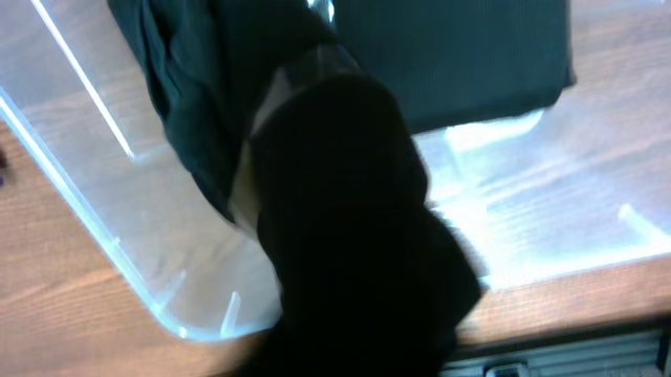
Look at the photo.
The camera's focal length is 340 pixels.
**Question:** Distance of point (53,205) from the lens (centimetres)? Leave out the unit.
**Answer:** 31.8

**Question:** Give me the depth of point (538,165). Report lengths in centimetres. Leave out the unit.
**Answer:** 27.8

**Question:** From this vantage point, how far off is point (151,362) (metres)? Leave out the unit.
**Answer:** 0.422

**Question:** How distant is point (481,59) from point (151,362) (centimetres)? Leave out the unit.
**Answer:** 48.6

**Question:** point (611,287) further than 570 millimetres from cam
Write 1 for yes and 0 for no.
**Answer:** 0

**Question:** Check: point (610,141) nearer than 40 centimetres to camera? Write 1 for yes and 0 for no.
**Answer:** 1

